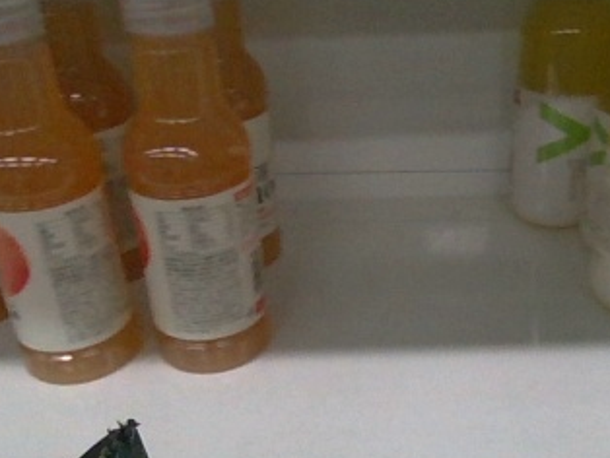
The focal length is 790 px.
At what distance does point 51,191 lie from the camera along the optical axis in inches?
15.55

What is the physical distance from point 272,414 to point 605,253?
0.214m

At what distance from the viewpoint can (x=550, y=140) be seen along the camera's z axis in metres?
0.524

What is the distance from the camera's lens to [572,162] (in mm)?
525

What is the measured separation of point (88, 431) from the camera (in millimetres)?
402

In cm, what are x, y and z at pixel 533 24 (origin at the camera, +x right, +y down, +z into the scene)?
(15.1, -13.5, 51.3)

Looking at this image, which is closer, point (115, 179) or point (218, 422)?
point (218, 422)

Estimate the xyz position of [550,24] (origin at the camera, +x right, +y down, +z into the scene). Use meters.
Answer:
(0.159, -0.133, 0.502)

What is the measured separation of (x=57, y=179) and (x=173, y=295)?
0.081 m

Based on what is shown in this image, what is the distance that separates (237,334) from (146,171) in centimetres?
10.1

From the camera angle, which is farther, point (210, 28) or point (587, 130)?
point (587, 130)

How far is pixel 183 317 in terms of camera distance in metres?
0.422

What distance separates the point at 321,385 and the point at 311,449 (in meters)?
0.049

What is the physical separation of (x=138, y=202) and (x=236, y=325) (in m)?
0.083

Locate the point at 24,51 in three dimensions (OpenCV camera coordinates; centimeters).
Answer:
(-12.8, -8.1, 38.3)

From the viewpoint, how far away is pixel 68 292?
41.5 centimetres

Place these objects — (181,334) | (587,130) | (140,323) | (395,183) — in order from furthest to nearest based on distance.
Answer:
(395,183), (587,130), (140,323), (181,334)

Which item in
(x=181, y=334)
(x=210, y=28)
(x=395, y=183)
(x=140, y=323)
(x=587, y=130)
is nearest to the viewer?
(x=210, y=28)

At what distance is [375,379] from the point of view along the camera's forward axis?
42.1 cm

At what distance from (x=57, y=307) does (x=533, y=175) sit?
32.4 cm

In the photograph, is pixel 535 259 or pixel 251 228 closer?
pixel 251 228

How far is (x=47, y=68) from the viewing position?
1.288ft

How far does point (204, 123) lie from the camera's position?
1.297ft
